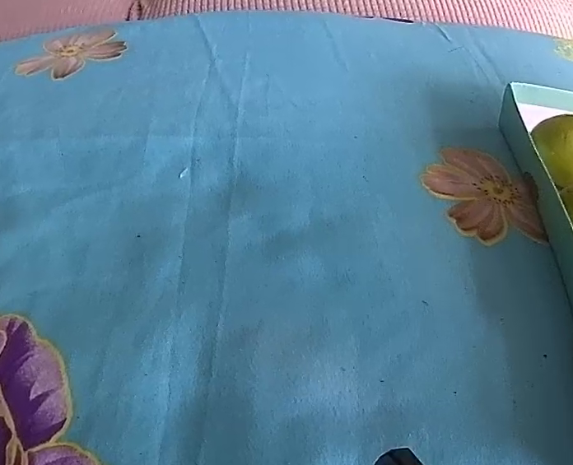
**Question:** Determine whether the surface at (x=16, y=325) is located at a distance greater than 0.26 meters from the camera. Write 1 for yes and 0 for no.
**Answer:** 0

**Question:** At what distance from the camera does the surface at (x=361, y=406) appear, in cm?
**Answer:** 16.8

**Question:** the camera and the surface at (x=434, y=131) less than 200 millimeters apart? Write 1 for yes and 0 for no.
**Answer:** 0

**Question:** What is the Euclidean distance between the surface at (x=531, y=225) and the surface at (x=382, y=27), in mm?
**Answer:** 209

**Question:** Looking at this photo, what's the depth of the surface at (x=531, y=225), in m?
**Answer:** 0.236

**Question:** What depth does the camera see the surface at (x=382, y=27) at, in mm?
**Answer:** 371

